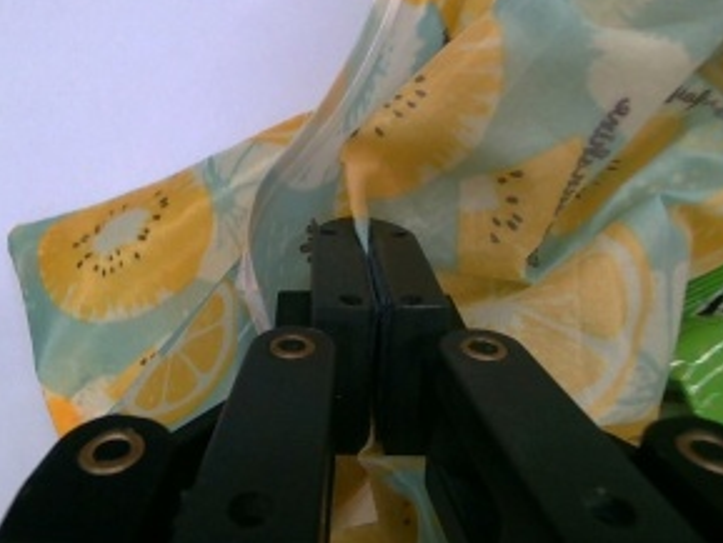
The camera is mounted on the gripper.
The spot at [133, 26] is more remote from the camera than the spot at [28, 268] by 3.5 centimeters.
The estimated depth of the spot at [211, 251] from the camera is 13.7 centimeters.
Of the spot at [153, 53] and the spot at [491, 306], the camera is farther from the spot at [153, 53].
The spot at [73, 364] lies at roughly 13.1 centimeters from the camera.
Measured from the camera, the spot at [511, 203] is 10.8 centimeters away.
